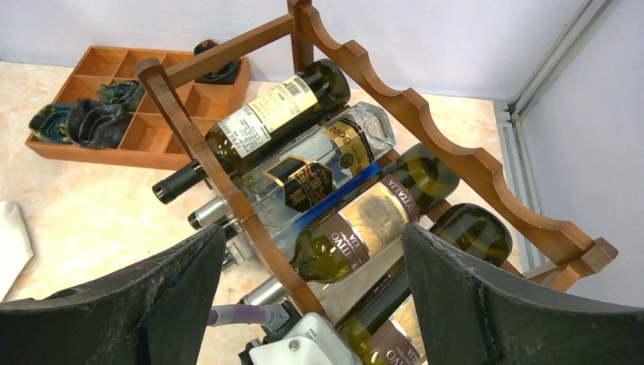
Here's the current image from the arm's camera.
The wine rack at <580, 255> lies roughly 24.3cm from the fingertips.
The approach-axis offset between the TCP and the bottle at <244, 138> is 23.3cm.
Measured against the claw, the bottle at <244, 138> lies left.
The TCP must translate sideways to align with the brown label at <342, 132>, by 2.9cm right.
